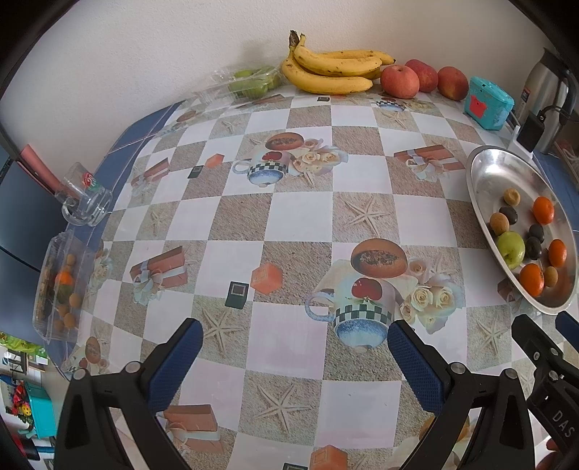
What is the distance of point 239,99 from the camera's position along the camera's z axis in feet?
1.207

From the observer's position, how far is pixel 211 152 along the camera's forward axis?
29.9 cm

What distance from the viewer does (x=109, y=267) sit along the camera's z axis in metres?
0.250

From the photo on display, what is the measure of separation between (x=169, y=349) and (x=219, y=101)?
0.501 metres

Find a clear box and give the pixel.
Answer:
(58,289)

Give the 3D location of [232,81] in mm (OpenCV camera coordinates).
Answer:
(-114, -323, 310)

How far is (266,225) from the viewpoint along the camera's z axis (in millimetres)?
227

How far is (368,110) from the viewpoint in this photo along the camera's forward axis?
281 mm

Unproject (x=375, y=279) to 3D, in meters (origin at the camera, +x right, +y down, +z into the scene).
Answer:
(0.072, 0.022, 0.185)

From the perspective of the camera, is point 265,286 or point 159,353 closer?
point 159,353

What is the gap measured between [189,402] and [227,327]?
0.090 metres

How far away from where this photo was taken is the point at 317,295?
0.615ft

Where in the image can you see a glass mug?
[85,199]

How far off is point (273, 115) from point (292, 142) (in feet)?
0.287

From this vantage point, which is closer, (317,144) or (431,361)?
(431,361)

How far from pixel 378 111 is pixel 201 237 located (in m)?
0.317

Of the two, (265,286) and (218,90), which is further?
(218,90)

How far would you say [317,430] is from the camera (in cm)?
14.0

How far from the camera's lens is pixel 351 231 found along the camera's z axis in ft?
0.681
